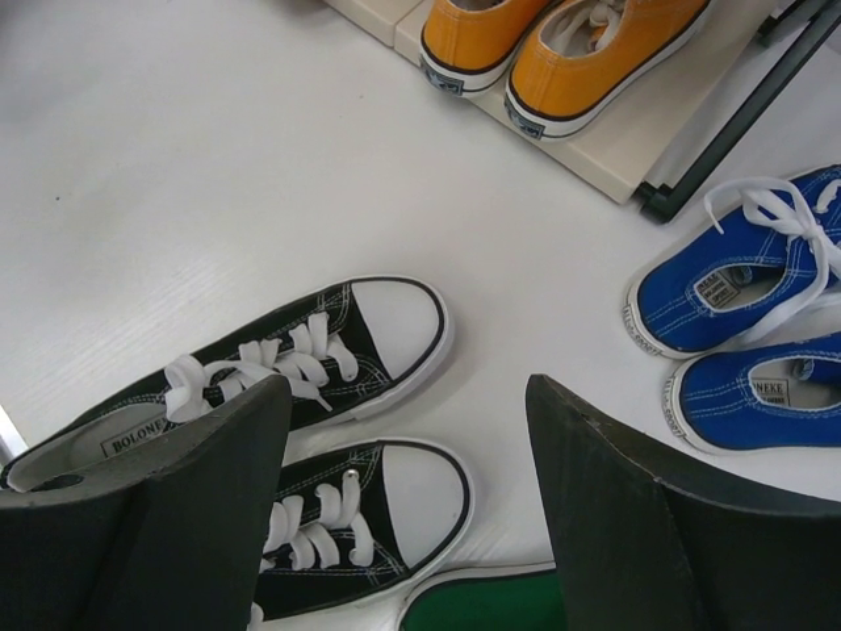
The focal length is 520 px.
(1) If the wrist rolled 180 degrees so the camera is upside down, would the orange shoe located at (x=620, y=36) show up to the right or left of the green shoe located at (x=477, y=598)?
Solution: left
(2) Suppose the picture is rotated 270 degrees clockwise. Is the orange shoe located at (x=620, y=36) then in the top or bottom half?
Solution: top
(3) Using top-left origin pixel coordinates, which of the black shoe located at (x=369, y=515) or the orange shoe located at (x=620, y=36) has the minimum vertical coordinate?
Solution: the orange shoe
